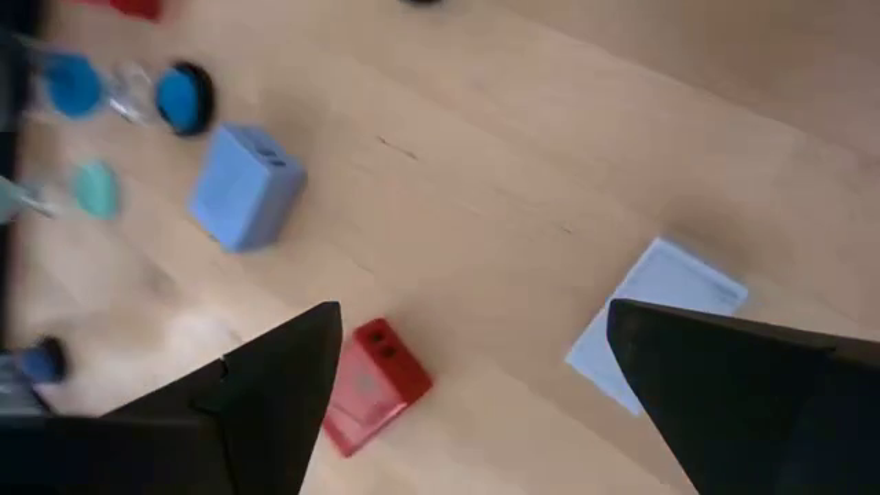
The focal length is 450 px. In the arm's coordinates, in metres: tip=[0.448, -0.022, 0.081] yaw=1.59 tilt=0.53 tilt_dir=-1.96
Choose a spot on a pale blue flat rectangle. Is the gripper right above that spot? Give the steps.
Pale blue flat rectangle: at (674, 279)
Going straight down, the gripper lands at: (565, 261)
Gap right in the picture ≈ 0.042 m
Gap up in the picture ≈ -0.004 m
Picture right, in the arm's axes = (cos(yaw), sin(yaw)) = (cos(1.59), sin(1.59)) = (-0.019, 1.000)
Picture up, in the arm's axes = (-sin(yaw), cos(yaw)) = (-1.000, -0.019)
Move = gap right * picture right + gap up * picture up = 0.042 * (-0.019, 1.000) + (-0.004) * (-1.000, -0.019) = (0.003, 0.042) m
New position = tip + move = (0.448, -0.022) + (0.003, 0.042) = (0.451, 0.020) m
Distance to move = sqrt(0.003^2 + 0.042^2) = 0.042 m
Lined up (within 0.02 m)? 0.042 >= 0.02, so no
